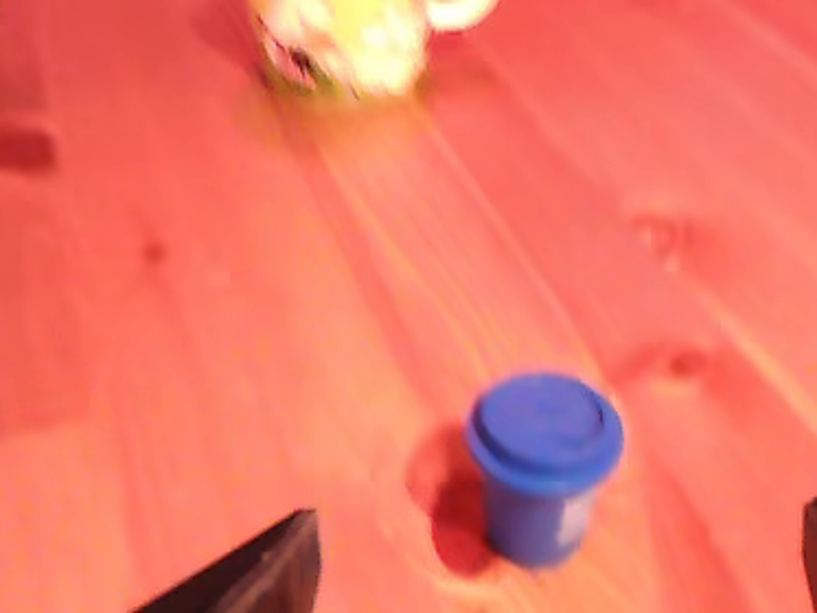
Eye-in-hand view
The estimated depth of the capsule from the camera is 0.213 m.
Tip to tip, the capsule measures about 0.048 m.
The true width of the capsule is 0.033 m.
